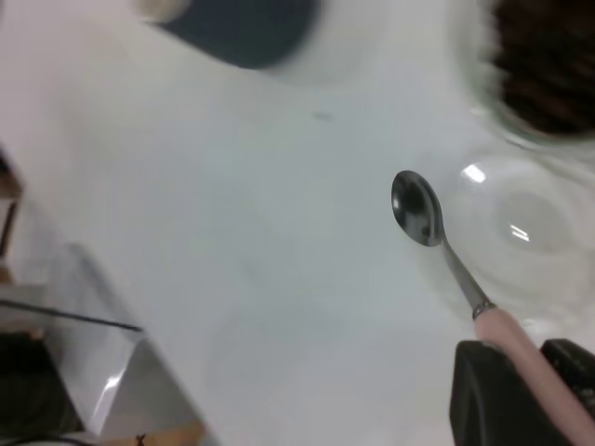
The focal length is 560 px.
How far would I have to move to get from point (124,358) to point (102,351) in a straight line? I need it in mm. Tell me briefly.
Straight line: 91 mm.

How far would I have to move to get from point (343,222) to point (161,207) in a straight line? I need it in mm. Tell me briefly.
Straight line: 206 mm.

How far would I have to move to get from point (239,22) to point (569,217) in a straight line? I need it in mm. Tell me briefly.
Straight line: 203 mm.

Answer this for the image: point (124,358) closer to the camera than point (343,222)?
No

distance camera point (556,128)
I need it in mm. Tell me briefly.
About 186 mm.

